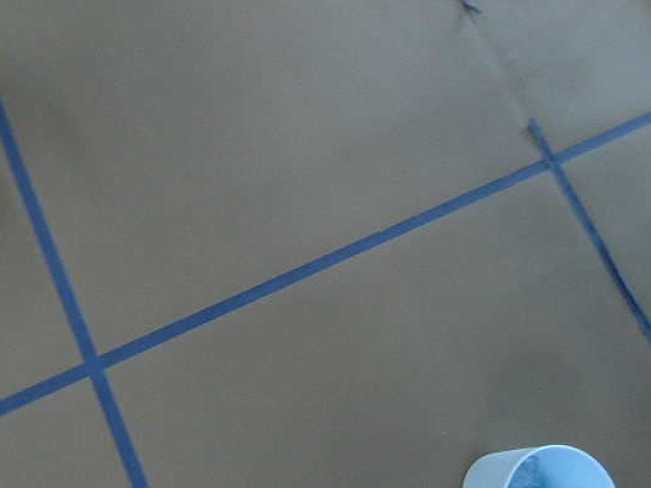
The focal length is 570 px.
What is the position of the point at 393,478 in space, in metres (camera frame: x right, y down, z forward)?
(0.049, 0.169, 0.410)

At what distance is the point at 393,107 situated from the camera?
49.7 cm

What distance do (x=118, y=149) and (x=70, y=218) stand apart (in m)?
0.065

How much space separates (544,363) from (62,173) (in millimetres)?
401

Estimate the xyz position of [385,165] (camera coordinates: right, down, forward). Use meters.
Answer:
(0.050, -0.065, 0.480)

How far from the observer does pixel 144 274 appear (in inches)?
16.47

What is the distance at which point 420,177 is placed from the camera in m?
0.482

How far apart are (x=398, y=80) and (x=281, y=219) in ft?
0.546

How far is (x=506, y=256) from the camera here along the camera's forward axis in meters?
0.476

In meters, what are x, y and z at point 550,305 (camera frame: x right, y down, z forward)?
(0.182, 0.050, 0.470)

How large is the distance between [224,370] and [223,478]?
0.242 feet

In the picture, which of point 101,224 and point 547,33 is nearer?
point 101,224

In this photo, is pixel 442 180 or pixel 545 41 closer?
pixel 442 180

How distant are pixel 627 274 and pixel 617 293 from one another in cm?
2.0

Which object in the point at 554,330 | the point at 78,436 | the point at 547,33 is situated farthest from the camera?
the point at 547,33

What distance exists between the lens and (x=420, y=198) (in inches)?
18.77

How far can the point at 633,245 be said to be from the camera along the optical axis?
50.0 centimetres

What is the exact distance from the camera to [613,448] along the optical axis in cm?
44.7

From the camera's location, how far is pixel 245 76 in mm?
480

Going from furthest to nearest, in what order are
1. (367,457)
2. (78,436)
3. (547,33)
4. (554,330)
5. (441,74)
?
1. (547,33)
2. (441,74)
3. (554,330)
4. (367,457)
5. (78,436)

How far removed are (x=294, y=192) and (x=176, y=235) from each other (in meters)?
0.099

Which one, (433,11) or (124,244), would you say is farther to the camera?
(433,11)

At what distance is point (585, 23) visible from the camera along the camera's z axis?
56.0 cm
